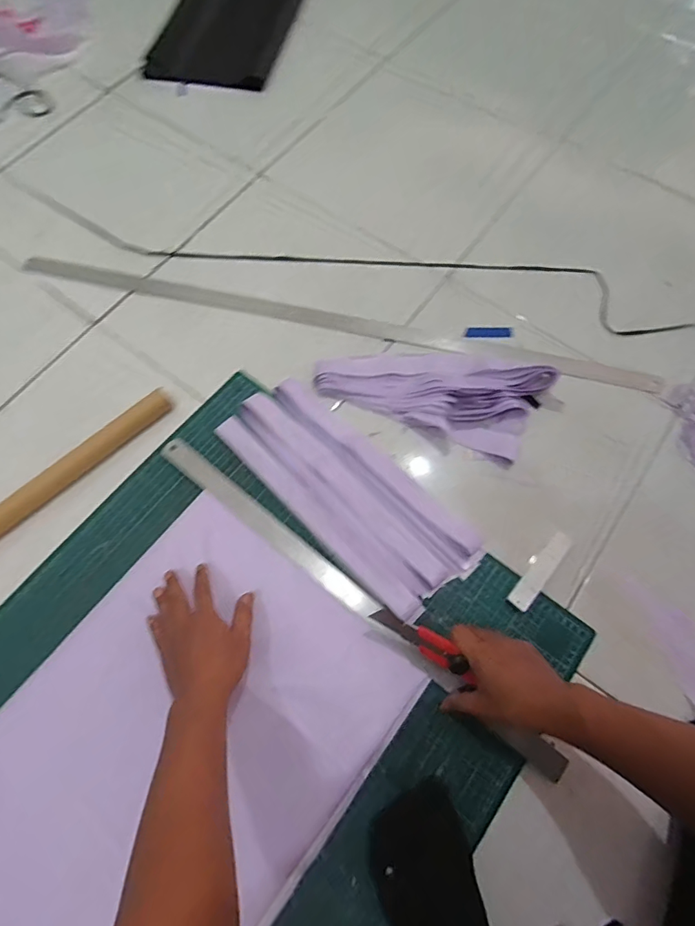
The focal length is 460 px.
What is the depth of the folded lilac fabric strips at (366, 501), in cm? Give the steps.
Endpoints: (244, 400), (448, 582)
Physical size ≈ 36.7 cm
Size in pixels = sqrt((448 - 244)^2 + (582 - 400)^2) = 273 px
Depth = focal length * physical size / size in pixels = 460 * 36.7 / 273 = 61.8 cm
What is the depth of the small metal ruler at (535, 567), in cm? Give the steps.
Endpoints: (563, 533), (514, 606)
Physical size ≈ 11.4 cm
Size in pixels = sqrt((563 - 514)^2 + (606 - 533)^2) = 88 px
Depth = focal length * physical size / size in pixels = 460 * 11.4 / 88 = 59.6 cm
